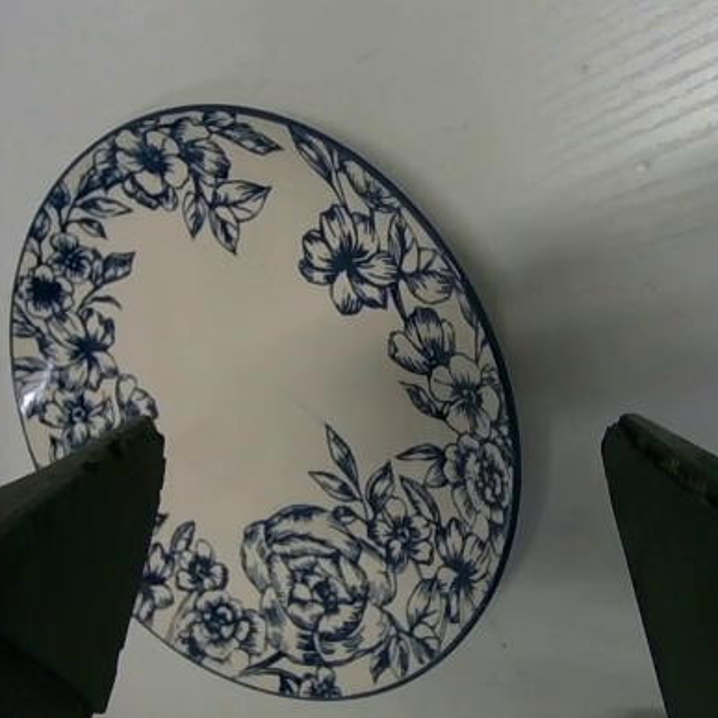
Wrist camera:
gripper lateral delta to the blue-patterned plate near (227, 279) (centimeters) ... left: 5.5
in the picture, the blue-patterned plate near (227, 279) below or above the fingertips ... above
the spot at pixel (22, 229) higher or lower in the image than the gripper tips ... higher
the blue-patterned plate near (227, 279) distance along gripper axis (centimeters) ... 10.1
